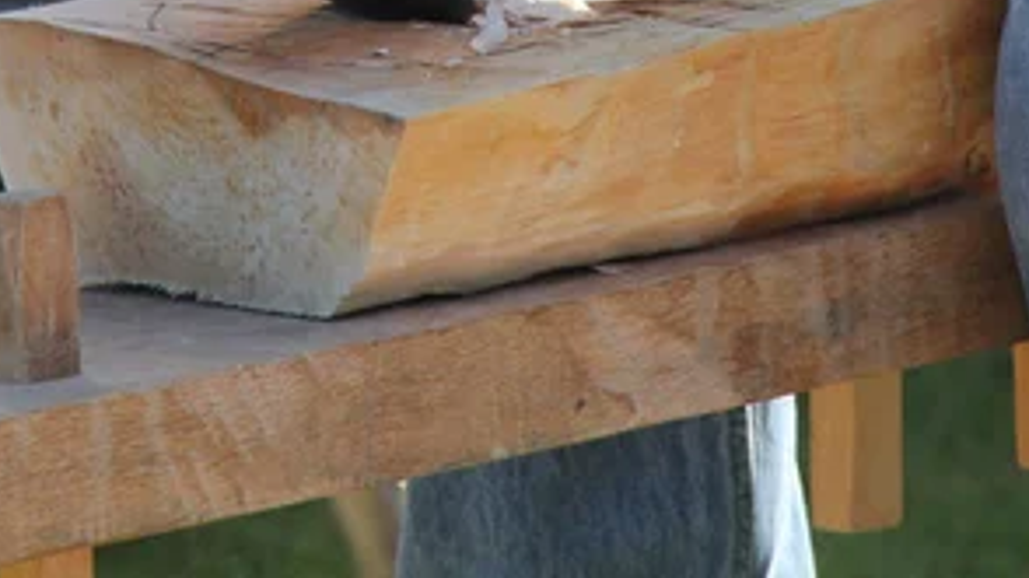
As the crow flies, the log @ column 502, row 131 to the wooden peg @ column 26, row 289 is 0.19m.
